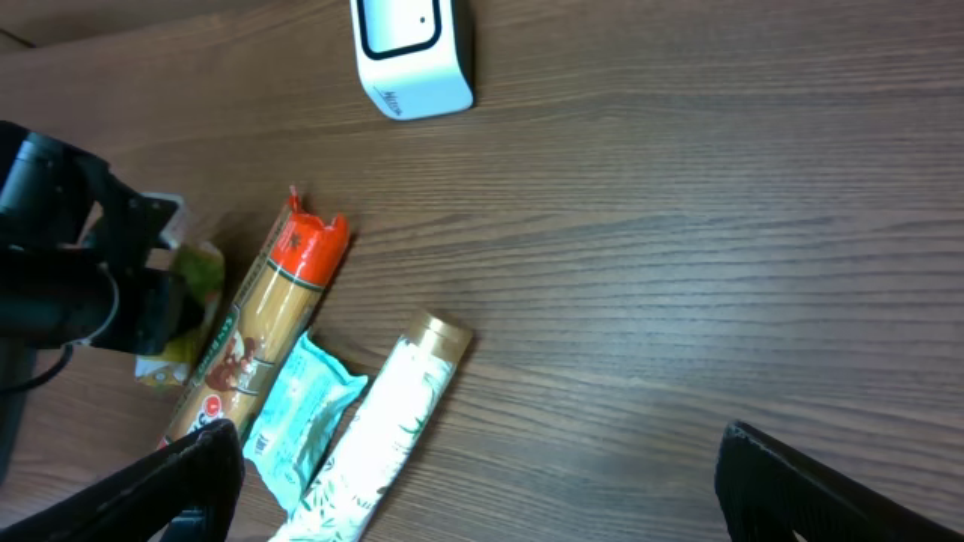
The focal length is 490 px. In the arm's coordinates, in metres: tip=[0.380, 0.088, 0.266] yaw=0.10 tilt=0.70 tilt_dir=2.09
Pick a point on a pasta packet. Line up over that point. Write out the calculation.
Pasta packet: at (264, 324)
Going straight down, the gripper lands at: (605, 392)
Offset right in the picture ≈ -0.256 m
Offset up in the picture ≈ 0.048 m
Picture right, in the arm's axes = (cos(yaw), sin(yaw)) = (cos(0.10), sin(0.10)) = (0.995, 0.100)
Picture up, in the arm's axes = (-sin(yaw), cos(yaw)) = (-0.100, 0.995)
Move = offset right × picture right + offset up × picture up = -0.256 × (0.995, 0.100) + 0.048 × (-0.100, 0.995) = (-0.260, 0.022) m
Goal = tip + move = (0.380, 0.088) + (-0.260, 0.022) = (0.120, 0.110) m
Distance to move = √((-0.260)² + 0.022²) = 0.261 m
Lined up before moving (within 0.02 m)? 0.261 ≥ 0.02, so no
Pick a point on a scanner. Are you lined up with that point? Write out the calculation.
Scanner: at (411, 53)
Going straight down, the gripper lands at: (605, 392)
Offset right in the picture ≈ -0.134 m
Offset up in the picture ≈ 0.262 m
Picture right, in the arm's axes = (cos(yaw), sin(yaw)) = (cos(0.10), sin(0.10)) = (0.995, 0.100)
Picture up, in the arm's axes = (-sin(yaw), cos(yaw)) = (-0.100, 0.995)
Move = offset right × picture right + offset up × picture up = -0.134 × (0.995, 0.100) + 0.262 × (-0.100, 0.995) = (-0.160, 0.247) m
Goal = tip + move = (0.380, 0.088) + (-0.160, 0.247) = (0.220, 0.335) m
Distance to move = √((-0.160)² + 0.247²) = 0.294 m
Lined up (within 0.02 m)? 0.294 ≥ 0.02, so no
